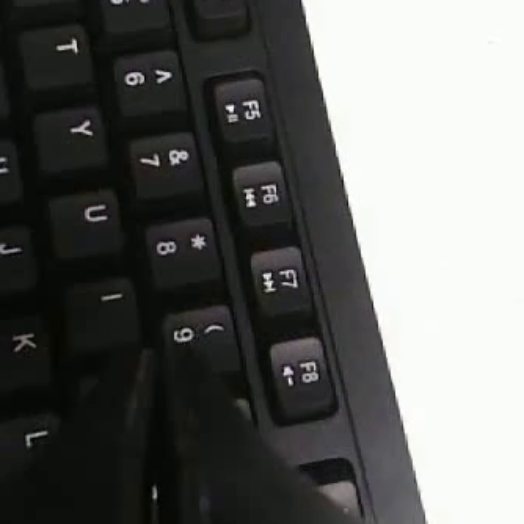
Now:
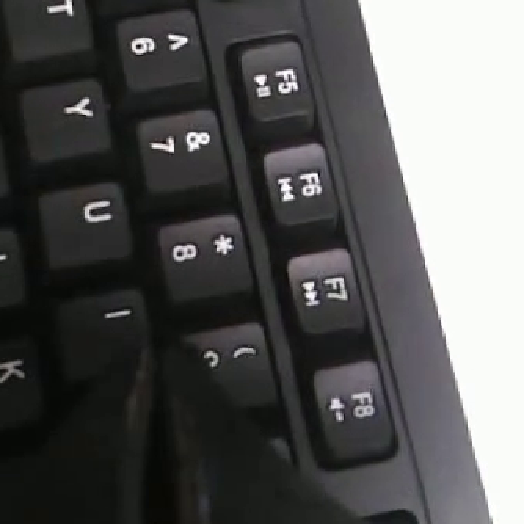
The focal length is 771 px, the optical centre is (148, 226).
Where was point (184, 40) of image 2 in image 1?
[168, 74]
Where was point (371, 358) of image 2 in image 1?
[316, 334]
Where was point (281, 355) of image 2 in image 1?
[244, 331]
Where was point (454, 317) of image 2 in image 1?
[388, 305]
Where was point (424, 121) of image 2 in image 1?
[366, 143]
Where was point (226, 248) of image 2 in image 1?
[200, 245]
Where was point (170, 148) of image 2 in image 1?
[155, 162]
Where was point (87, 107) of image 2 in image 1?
[88, 128]
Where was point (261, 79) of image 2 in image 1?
[231, 107]
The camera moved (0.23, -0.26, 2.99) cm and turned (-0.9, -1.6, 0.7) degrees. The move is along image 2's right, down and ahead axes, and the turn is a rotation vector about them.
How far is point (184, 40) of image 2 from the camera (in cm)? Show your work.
Match in image 1: (168, 74)
Lens distortion: small
Corrected for the turn = (168, 74) rotated by (0.9, 1.6, -0.7) degrees = (188, 61)
Parallax in y = 61 − 40 = 21 px
Pixels from centre = 61 − 226 = -165 px
Depth = (focal length × move down − pixels from centre × move ahead) / parallax = (771 × (-0.26) − (-165) × 2.99) / 21 = (-200.46 − (-493.35)) / 21 = 292.89 / 21 = 13.9 cm
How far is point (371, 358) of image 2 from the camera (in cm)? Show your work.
Match in image 1: (316, 334)
Lens distortion: small
Corrected for the turn = (316, 334) rotated by (0.9, 1.6, -0.7) degrees = (340, 320)
Parallax in y = 320 − 358 = -38 px
Pixels from centre = 320 − 226 = 94 px
Depth = (focal length × move down − pixels from centre × move ahead) / parallax = (771 × (-0.26) − 94 × 2.99) / (-38) = (-200.46 − 281.06) / (-38) = -481.52 / (-38) = 12.7 cm
